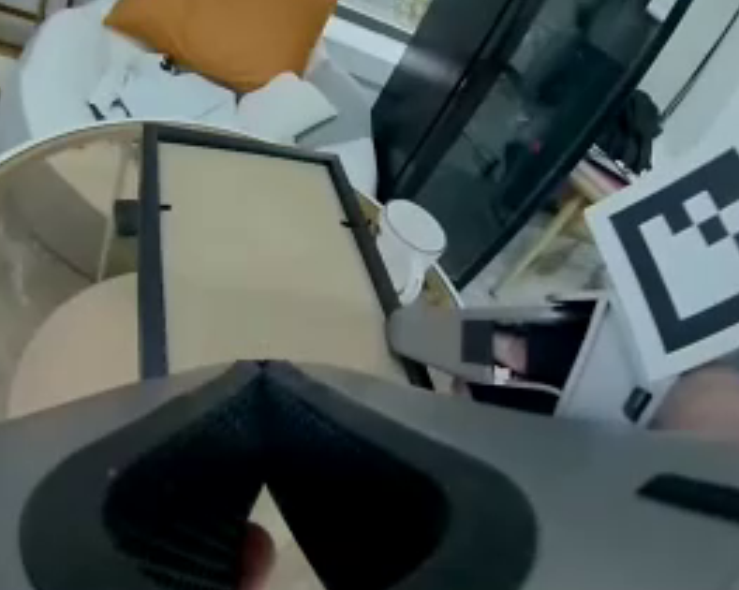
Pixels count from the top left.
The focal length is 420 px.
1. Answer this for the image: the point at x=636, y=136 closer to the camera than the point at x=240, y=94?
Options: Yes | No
No
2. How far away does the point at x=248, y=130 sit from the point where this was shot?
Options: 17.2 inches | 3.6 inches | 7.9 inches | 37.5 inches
37.5 inches
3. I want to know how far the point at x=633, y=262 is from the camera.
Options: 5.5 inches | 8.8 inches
5.5 inches
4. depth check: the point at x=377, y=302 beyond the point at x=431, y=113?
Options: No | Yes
No
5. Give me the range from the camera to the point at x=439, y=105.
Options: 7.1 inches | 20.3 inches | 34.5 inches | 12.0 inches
34.5 inches
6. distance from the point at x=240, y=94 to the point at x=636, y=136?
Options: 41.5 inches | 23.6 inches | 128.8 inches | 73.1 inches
73.1 inches
